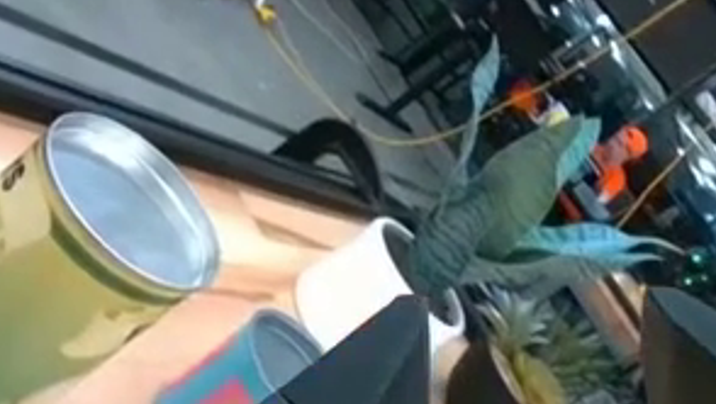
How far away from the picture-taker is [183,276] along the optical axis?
0.252 metres

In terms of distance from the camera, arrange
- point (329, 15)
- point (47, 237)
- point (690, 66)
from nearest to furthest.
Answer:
1. point (47, 237)
2. point (690, 66)
3. point (329, 15)

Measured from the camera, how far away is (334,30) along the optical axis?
508.6 centimetres

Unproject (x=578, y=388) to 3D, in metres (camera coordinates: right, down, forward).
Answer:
(0.187, 0.158, 0.653)

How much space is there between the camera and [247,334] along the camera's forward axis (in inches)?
13.70

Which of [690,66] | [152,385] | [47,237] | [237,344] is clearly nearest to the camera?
[47,237]

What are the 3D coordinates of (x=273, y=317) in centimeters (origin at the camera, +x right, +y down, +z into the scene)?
(-3.7, 5.3, 37.2)

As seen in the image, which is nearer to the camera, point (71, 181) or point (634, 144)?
point (71, 181)

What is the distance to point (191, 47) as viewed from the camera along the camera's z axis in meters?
3.275

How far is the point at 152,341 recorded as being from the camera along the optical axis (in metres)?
0.391

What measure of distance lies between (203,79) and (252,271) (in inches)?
109.00

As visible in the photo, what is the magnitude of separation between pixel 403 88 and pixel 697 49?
188.1 centimetres

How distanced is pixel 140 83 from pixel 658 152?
3153mm

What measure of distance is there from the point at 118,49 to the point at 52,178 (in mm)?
2654

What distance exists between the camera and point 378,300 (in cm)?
51.0

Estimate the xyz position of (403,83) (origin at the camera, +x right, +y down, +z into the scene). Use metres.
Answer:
(0.313, -0.787, 5.251)

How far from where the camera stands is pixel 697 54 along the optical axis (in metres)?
4.530

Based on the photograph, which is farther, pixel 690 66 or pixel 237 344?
pixel 690 66

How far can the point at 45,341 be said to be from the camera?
0.797ft

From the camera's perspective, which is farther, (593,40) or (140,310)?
(593,40)

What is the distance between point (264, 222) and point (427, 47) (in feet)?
15.996

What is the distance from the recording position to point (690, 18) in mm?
4546

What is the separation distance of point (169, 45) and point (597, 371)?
2.717 m
